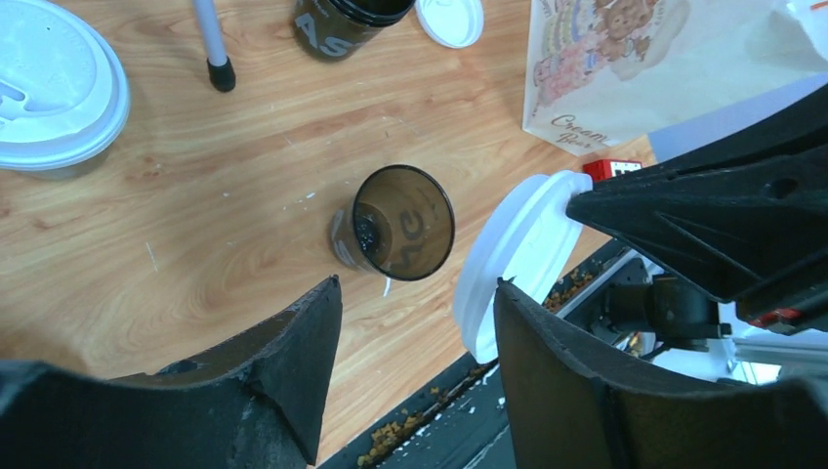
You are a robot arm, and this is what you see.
> I need the approach-axis distance from the fingertips to the cup at pixel <392, 229>.
0.183 m
> How far does the hand have to reach forward to get level with the lid at pixel <524, 243>?
0.018 m
